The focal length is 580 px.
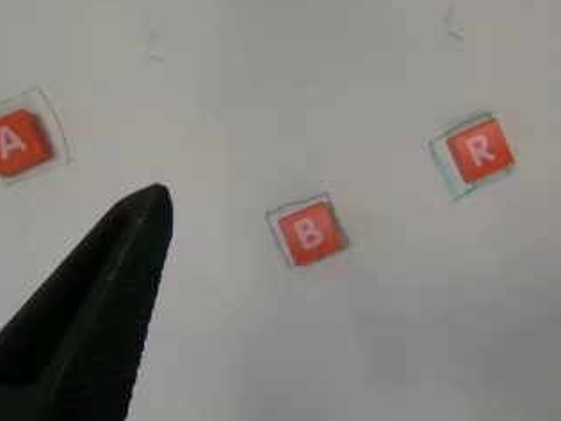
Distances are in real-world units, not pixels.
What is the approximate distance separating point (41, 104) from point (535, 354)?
1.107 feet

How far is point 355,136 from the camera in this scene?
353 mm

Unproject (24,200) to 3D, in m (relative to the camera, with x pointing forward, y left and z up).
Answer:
(0.360, 0.152, 0.006)

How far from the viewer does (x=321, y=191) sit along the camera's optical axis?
0.352 metres

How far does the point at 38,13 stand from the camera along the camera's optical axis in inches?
14.44

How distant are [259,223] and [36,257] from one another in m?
0.134

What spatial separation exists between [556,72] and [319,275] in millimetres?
196

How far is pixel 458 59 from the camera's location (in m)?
0.352

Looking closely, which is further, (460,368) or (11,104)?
(11,104)

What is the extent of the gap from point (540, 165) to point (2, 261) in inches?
13.10

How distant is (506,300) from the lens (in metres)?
0.342

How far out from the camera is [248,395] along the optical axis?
1.137ft

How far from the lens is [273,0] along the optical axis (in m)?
0.360

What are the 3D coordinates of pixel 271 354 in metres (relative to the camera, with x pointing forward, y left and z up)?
(0.347, 0.004, -0.087)

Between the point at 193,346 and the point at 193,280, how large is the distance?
39 millimetres

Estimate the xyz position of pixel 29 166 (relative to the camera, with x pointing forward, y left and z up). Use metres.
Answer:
(0.354, 0.146, 0.025)

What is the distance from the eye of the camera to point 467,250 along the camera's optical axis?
1.132 feet

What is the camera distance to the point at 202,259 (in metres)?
0.353

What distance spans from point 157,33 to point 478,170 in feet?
0.693
